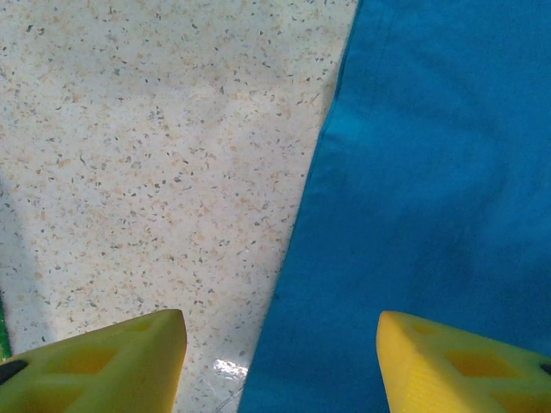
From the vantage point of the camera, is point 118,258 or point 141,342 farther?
point 118,258

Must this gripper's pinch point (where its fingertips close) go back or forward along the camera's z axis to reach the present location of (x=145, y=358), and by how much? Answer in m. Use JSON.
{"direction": "back", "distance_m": 0.025}

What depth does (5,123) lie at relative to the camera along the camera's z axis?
188mm

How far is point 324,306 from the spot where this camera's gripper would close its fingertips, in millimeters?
117

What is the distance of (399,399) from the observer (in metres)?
0.078

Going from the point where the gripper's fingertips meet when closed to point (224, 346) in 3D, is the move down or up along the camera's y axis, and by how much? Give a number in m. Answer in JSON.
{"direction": "down", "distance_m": 0.052}

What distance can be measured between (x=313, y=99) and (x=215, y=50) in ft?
0.205

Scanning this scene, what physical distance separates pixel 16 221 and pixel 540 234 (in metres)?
0.315

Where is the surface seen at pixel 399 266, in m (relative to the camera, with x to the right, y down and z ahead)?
(0.075, 0.037, 0.202)

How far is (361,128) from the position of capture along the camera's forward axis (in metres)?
0.196

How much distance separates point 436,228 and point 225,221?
0.126m

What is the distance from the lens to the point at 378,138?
19.7 cm

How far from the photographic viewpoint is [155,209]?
196mm

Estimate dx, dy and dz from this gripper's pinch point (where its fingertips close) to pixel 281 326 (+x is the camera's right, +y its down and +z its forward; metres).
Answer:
(0.002, 0.039, 0.111)

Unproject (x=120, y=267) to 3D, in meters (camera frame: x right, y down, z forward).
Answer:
(-0.093, 0.036, 0.199)

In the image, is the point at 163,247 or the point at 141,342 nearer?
the point at 141,342

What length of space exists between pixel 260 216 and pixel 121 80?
11.1 centimetres

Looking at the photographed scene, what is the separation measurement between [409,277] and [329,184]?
7.5 centimetres

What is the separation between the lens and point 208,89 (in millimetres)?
192

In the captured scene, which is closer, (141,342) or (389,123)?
(141,342)

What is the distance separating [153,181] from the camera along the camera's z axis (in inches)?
7.68

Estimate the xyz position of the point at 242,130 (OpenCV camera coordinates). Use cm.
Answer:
(-1.9, -4.4, 19.5)

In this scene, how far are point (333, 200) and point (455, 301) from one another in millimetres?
99

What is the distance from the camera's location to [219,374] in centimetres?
20.7

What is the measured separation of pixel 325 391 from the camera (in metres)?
0.207
